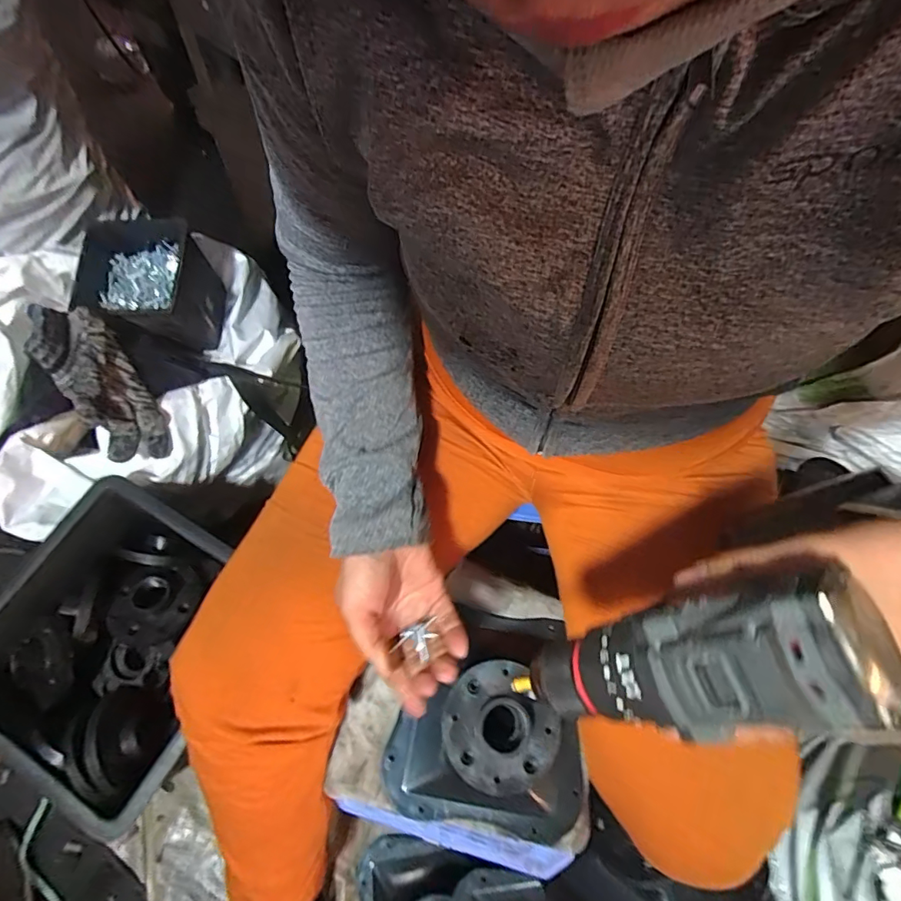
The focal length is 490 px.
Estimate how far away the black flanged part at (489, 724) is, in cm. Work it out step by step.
Edges: (483, 611), (483, 823)
Physical span ~ 18.8 cm
Apparent span = 823 - 611 = 212 px
Distance = focal length * physical span / apparent span = 490 * 18.8 / 212 = 43.5 cm
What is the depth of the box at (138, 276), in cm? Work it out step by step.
Edges: (71, 295), (226, 295)
Physical span ~ 20.2 cm
Apparent span = 226 - 71 = 155 px
Distance = focal length * physical span / apparent span = 490 * 20.2 / 155 = 63.9 cm
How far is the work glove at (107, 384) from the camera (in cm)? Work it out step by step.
Edges: (38, 306), (160, 459)
Physical span ~ 21.9 cm
Apparent span = sqrt((160 - 38)**2 + (459 - 306)**2) = 196 px
Distance = focal length * physical span / apparent span = 490 * 21.9 / 196 = 54.8 cm
